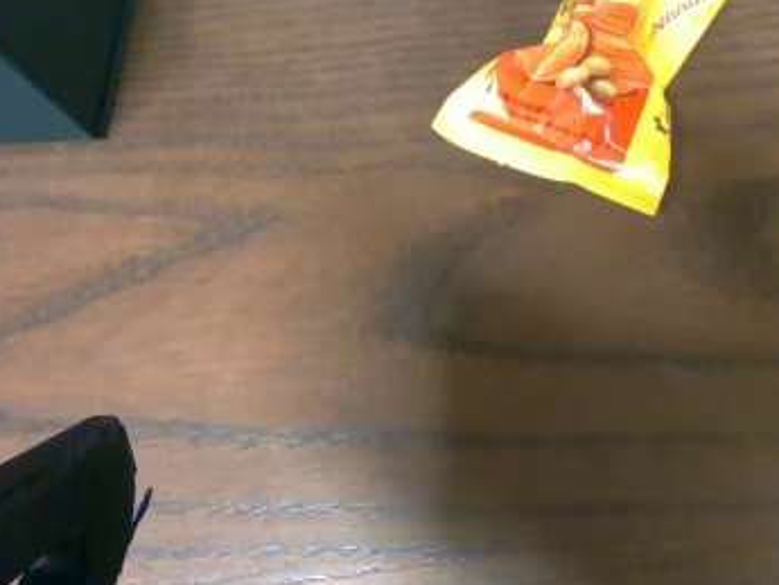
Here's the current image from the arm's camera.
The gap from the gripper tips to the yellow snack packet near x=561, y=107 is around 12.0 cm.
